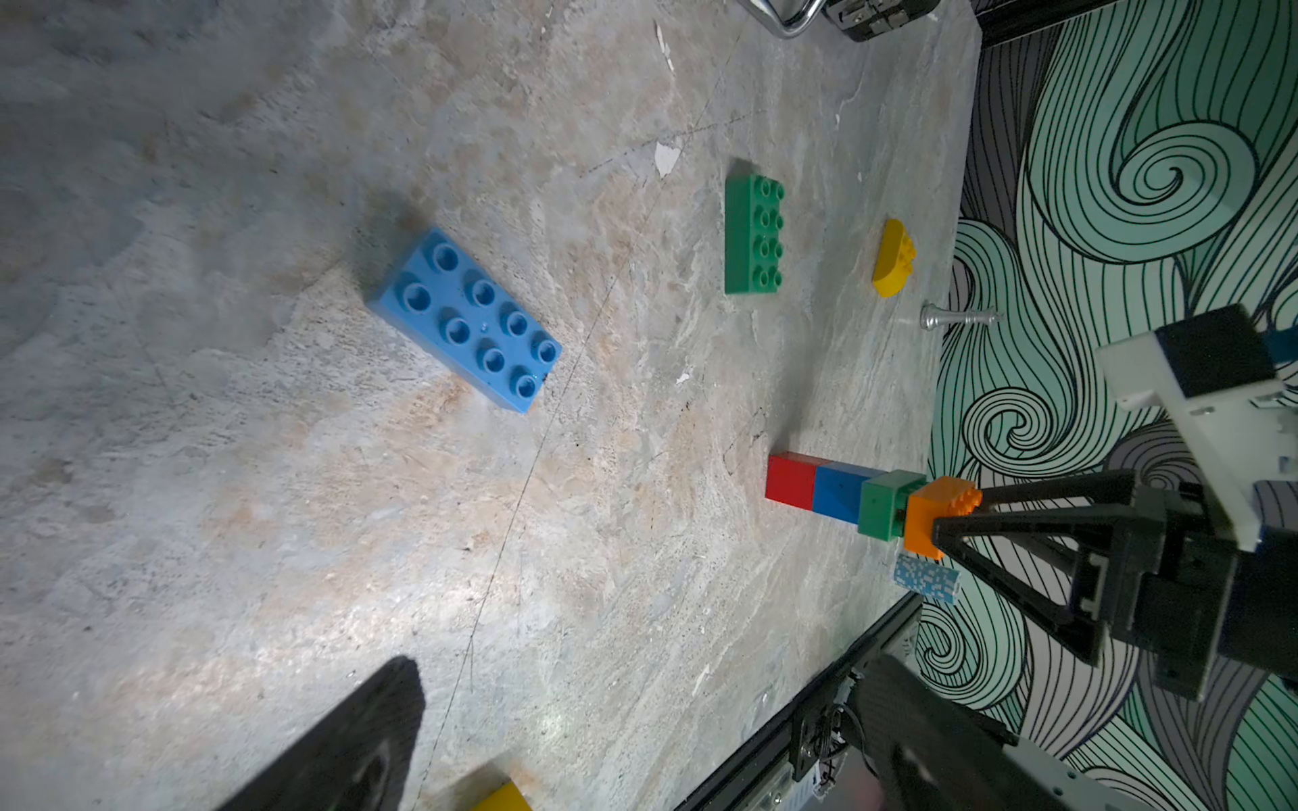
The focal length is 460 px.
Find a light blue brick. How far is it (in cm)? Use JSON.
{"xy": [439, 299], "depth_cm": 15.6}
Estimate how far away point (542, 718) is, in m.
0.234
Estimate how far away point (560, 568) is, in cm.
23.0
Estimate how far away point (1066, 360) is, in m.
0.595
